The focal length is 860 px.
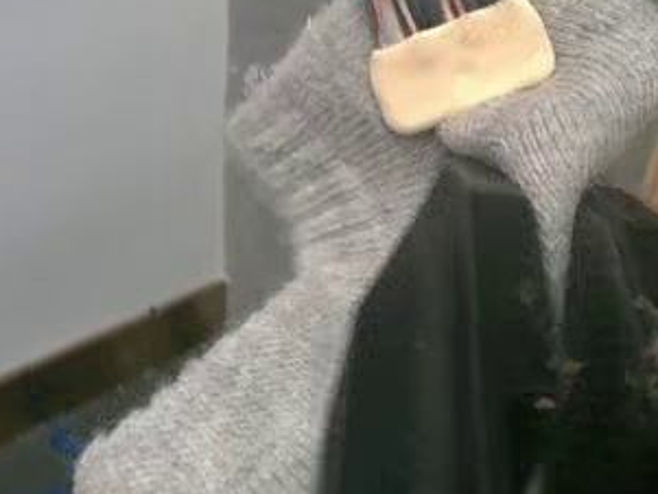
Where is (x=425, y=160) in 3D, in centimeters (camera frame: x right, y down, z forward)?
(1.2, -1.0, 10.4)

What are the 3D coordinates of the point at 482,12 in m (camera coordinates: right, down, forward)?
(0.018, -0.029, 0.102)

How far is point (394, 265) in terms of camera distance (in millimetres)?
86

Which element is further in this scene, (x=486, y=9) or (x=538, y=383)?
(x=486, y=9)

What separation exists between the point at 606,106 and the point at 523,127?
0.47 inches

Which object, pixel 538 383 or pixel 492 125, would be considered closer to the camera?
pixel 538 383

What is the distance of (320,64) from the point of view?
0.111 meters

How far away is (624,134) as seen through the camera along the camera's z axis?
3.83 inches

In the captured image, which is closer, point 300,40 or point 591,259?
point 591,259

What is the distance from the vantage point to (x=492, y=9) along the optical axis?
3.99 inches

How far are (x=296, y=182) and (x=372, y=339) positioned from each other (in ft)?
0.135

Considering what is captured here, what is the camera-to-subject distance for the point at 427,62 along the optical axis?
102 mm

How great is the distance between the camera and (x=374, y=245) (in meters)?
0.105

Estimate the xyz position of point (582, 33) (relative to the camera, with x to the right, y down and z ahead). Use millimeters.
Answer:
(31, -26, 102)

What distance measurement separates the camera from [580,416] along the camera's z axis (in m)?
0.065

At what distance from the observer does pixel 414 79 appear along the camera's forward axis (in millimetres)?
102

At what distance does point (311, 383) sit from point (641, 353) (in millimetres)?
40

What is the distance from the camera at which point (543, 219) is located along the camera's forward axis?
0.082 metres
